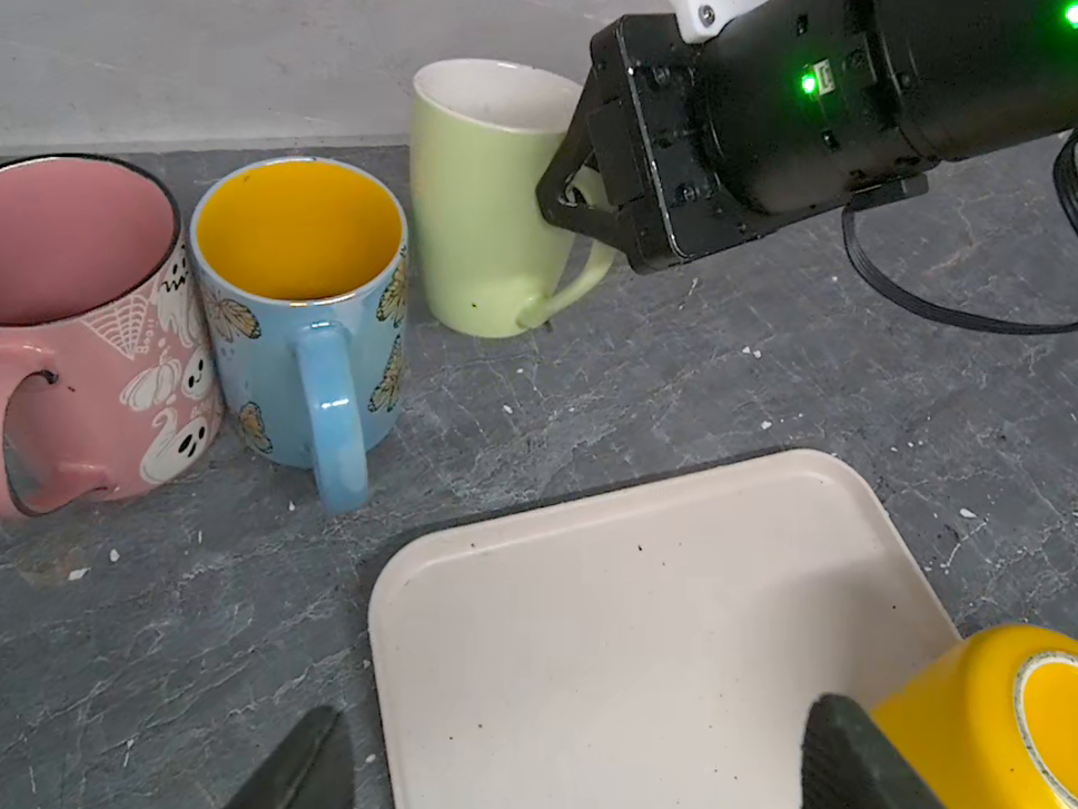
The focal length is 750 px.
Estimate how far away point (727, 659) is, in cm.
34.5
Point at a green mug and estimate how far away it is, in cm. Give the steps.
Pixel: (473, 238)
Opposite edges: (509, 62), (517, 333)
Size in pixels = √((517 − 509)² + (333 − 62)²) = 271 px
Real size ≈ 11.8 cm
Depth = focal length × real size ÷ size in pixels = 750 × 11.8 ÷ 271 = 32.7 cm
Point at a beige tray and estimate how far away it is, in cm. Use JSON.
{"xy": [614, 642], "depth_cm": 33.9}
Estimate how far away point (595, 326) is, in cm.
46.6
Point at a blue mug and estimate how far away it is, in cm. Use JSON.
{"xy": [295, 229], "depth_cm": 34.6}
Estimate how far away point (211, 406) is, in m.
0.344
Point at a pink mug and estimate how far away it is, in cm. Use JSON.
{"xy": [50, 275], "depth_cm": 31.4}
